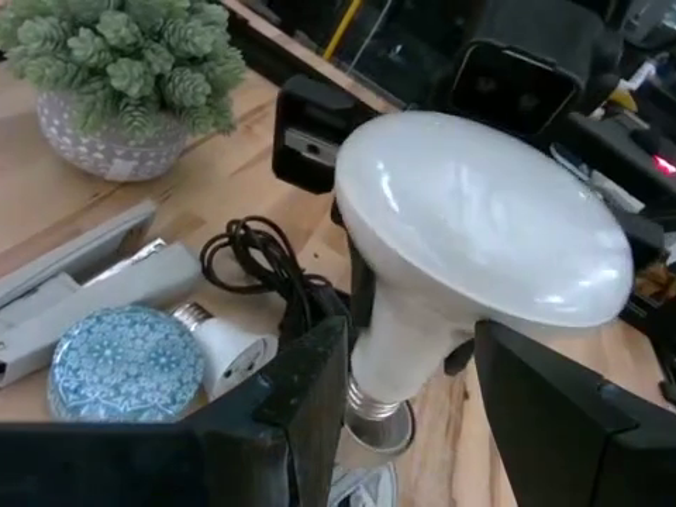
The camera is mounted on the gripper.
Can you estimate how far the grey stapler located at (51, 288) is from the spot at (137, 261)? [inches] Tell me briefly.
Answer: distance from the spot at (137, 261) to the grey stapler located at (51, 288) is roughly 1.7 inches
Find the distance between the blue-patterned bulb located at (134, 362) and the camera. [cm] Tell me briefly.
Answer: In camera coordinates, the blue-patterned bulb located at (134, 362) has a depth of 20.2 centimetres.
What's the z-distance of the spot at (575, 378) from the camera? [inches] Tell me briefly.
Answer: The depth of the spot at (575, 378) is 2.8 inches.
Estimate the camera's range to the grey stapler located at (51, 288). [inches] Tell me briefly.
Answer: The depth of the grey stapler located at (51, 288) is 8.7 inches.
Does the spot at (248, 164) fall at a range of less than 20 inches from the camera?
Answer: yes
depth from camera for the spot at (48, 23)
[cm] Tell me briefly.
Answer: The spot at (48, 23) is at a depth of 24.1 centimetres.
